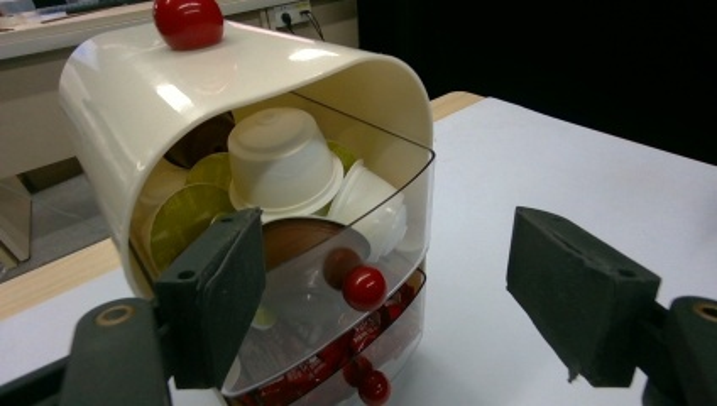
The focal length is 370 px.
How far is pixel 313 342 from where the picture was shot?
0.152 m

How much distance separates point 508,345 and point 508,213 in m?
0.150

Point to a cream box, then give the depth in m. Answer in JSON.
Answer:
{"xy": [212, 93], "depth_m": 0.109}

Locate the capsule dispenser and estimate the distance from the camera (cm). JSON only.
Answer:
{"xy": [254, 170], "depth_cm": 14.5}

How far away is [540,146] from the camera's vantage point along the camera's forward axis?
467 millimetres

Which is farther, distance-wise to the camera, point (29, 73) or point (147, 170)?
point (29, 73)

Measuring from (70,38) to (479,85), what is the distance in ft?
4.388

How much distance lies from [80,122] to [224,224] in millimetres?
108

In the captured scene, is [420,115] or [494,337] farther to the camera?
[494,337]

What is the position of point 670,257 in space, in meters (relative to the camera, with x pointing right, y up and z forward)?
(0.266, -0.047, 0.310)

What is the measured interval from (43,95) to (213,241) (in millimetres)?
1600

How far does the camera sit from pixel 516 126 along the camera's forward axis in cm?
51.5

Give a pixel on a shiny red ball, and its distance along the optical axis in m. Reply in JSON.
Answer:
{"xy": [188, 21], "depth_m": 0.139}

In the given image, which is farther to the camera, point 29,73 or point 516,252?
point 29,73

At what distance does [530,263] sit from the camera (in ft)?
0.295

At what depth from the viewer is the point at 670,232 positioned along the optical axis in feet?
1.093

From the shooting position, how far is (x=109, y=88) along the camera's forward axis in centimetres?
13.8

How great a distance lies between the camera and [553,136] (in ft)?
1.588

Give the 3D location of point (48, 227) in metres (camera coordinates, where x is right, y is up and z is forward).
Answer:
(-1.340, -0.104, 1.570)

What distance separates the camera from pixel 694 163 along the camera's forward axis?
413 millimetres
